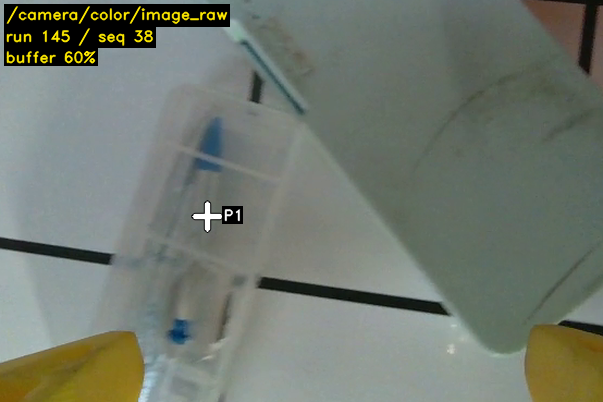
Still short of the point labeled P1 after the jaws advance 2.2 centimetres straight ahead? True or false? True
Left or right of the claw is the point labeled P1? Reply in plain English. My answer: left.
